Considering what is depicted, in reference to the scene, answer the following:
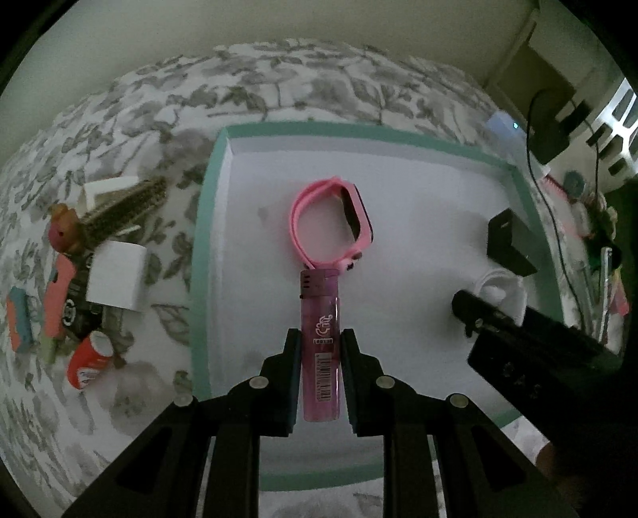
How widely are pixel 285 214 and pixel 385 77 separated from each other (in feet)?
0.842

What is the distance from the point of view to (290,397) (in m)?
0.074

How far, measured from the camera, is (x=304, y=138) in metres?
0.169

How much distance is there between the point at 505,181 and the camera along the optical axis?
0.199 m

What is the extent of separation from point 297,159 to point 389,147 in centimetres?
7.8

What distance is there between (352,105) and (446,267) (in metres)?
0.184

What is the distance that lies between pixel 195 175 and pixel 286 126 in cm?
8.2

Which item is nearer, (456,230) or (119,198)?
(119,198)

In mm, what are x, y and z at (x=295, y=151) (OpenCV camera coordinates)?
(-18, -98, 179)

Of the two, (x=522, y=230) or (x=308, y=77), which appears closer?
(x=522, y=230)

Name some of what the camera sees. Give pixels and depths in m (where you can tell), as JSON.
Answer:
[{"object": "white block", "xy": [116, 281], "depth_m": 0.115}, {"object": "purple lighter", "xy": [321, 343], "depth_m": 0.112}, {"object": "pink smartwatch", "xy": [335, 223], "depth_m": 0.165}, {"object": "small red can", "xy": [88, 359]}, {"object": "black charger", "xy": [509, 243], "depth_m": 0.149}, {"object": "pink toy", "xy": [60, 235]}]

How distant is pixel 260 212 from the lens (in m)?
0.162

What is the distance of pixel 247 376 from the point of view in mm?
133

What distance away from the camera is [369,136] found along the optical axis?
16.9cm

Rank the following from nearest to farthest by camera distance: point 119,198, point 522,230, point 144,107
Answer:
point 119,198
point 522,230
point 144,107

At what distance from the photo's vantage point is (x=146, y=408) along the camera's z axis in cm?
11.8

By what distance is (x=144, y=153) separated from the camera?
0.164 metres

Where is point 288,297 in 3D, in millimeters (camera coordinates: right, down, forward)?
(-18, 14, 148)
